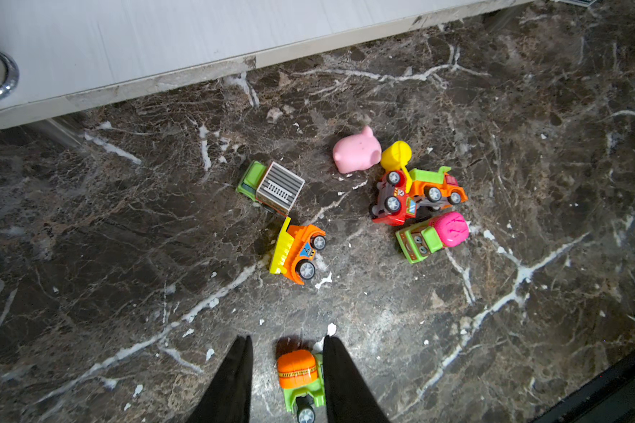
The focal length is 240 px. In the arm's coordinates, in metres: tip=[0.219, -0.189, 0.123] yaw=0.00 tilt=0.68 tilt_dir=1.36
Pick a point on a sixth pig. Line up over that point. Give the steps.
Sixth pig: pixel (356, 150)
Spot straight below the gripper: (266, 300)
Gap right in the picture ≈ 0.075 m
Gap up in the picture ≈ 0.118 m
Picture right, in the arm's axes = (cos(yaw), sin(yaw)) = (cos(0.00), sin(0.00)) = (1.000, 0.000)
Picture up, in the arm's axes = (-sin(yaw), cos(yaw)) = (0.000, 1.000)
Move = gap right * picture right + gap up * picture up = 0.075 * (1.000, 0.000) + 0.118 * (0.000, 1.000) = (0.075, 0.118) m
New position = tip + move = (0.219, -0.189) + (0.075, 0.118) = (0.294, -0.071) m
Distance to move = sqrt(0.075^2 + 0.118^2) = 0.140 m
Lined up before moving (within 0.02 m)? 0.140 >= 0.02, so no
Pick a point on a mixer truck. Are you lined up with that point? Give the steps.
Mixer truck: pixel (298, 370)
Spot straight below the gripper: (266, 300)
Gap right in the picture ≈ 0.023 m
Gap up in the picture ≈ -0.043 m
Picture right, in the arm's axes = (cos(yaw), sin(yaw)) = (cos(0.00), sin(0.00)) = (1.000, 0.000)
Picture up, in the arm's axes = (-sin(yaw), cos(yaw)) = (0.000, 1.000)
Move = gap right * picture right + gap up * picture up = 0.023 * (1.000, 0.000) + (-0.043) * (0.000, 1.000) = (0.023, -0.043) m
New position = tip + move = (0.219, -0.189) + (0.023, -0.043) = (0.242, -0.232) m
Distance to move = sqrt(0.023^2 + (-0.043)^2) = 0.049 m
Lined up (within 0.02 m)? 0.049 >= 0.02, so no
